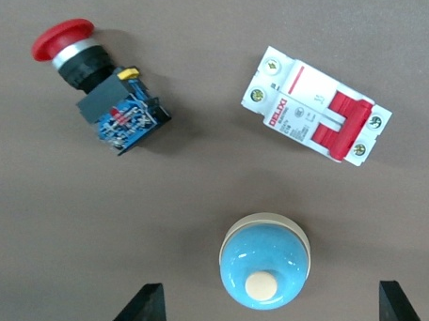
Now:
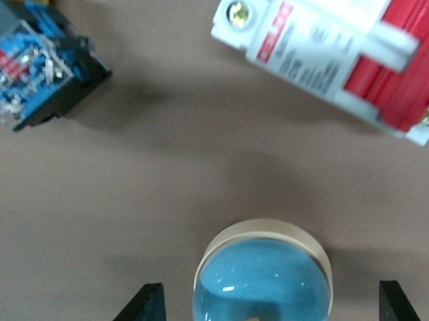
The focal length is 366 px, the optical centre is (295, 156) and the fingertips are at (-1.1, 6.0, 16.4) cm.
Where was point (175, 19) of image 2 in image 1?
[212, 87]
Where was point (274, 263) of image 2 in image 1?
[273, 238]
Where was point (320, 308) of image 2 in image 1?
[303, 266]
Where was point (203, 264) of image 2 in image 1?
[227, 240]
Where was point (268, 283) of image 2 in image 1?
[269, 251]
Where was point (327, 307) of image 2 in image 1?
[307, 266]
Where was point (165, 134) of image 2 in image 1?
[203, 157]
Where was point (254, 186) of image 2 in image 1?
[260, 190]
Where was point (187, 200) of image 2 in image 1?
[217, 197]
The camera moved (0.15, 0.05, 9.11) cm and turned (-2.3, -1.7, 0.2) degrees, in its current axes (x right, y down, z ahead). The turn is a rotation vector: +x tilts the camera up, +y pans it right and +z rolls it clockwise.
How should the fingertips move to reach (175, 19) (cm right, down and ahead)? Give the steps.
Same point in image 1: (212, 87)
Lens distortion: small
Without the rotation = (212, 87) rotated by (2.3, 1.7, -0.2) degrees = (222, 72)
Shift in y = 72 − 19 = 53 px
Pixels from centre = 72 − 156 = -84 px
Depth = (focal length × move down − pixels from centre × move ahead) ÷ shift = (366 × 0.05 − (-84) × 9.11) ÷ 53 = (18.3 − (-765.24)) ÷ 53 = 783.54 ÷ 53 = 14.8 cm
Right of the camera = (x − centre x) × depth ÷ focal length = (175 − 295) × 14.8 ÷ 366 = -4.9 cm
Down from the camera = (y − centre y) × depth ÷ focal length = (19 − 156) × 14.8 ÷ 366 = -5.5 cm
Offset = (right, down, depth) − fingertips = (-4.9, -5.5, 14.8) − (-1.1, 6.0, 16.4) = (-3.8, -11.5, -1.6) cm
If I closed now, would that point be between the fingertips? no
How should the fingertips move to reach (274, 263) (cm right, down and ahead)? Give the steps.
Same point in image 1: (273, 238)
Lens distortion: small
Without the rotation = (273, 238) rotated by (2.3, 1.7, -0.2) degrees = (284, 223)
Shift in y = 223 − 263 = -40 px
Pixels from centre = 223 − 156 = 67 px
Depth = (focal length × move down − pixels from centre × move ahead) ÷ shift = (366 × 0.05 − 67 × 9.11) ÷ (-40) = (18.3 − 610.37) ÷ (-40) = -592.07 ÷ (-40) = 14.8 cm
Right of the camera = (x − centre x) × depth ÷ focal length = (274 − 295) × 14.8 ÷ 366 = -0.8 cm
Down from the camera = (y − centre y) × depth ÷ focal length = (263 − 156) × 14.8 ÷ 366 = 4.3 cm
Offset = (right, down, depth) − fingertips = (-0.8, 4.3, 14.8) − (-1.1, 6.0, 16.4) = (0.3, -1.7, -1.6) cm
If I closed now, would that point be between the fingertips? maybe
